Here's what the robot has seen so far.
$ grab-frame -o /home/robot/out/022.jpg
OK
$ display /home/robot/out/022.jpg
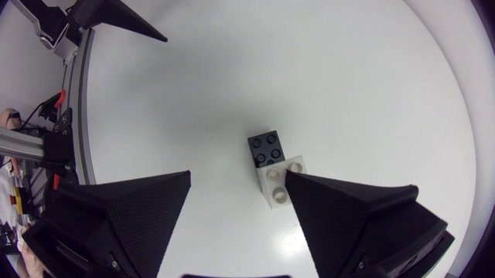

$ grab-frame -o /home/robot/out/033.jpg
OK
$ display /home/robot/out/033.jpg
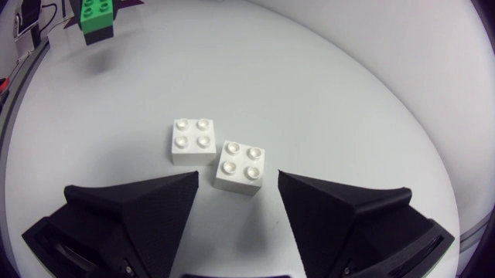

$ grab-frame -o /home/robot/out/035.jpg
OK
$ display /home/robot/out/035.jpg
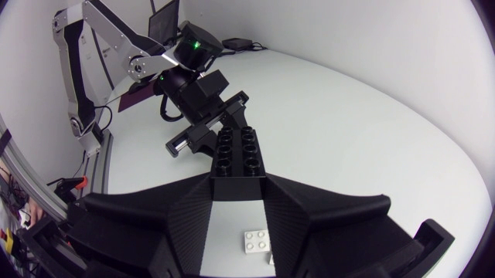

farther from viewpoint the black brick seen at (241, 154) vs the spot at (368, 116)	The spot at (368, 116).
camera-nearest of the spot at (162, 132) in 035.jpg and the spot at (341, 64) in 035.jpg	The spot at (162, 132) in 035.jpg.
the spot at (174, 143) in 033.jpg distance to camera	0.12 m.
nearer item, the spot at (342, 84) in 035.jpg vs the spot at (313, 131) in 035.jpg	The spot at (313, 131) in 035.jpg.
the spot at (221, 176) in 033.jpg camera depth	0.11 m.
